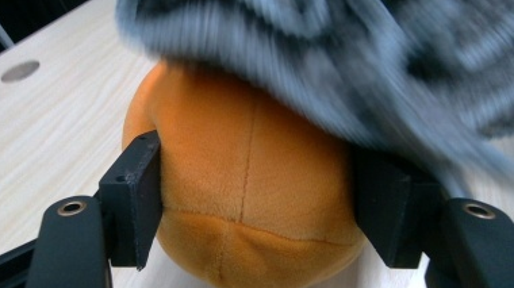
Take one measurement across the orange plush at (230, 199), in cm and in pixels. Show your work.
Actual size ≈ 5.9 cm
Opposite edges: (186, 270), (288, 108)
Apparent size = √((288 - 186)² + (270 - 108)²) = 191 px
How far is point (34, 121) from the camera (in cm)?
30.2
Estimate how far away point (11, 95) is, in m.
0.35
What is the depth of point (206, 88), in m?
0.09
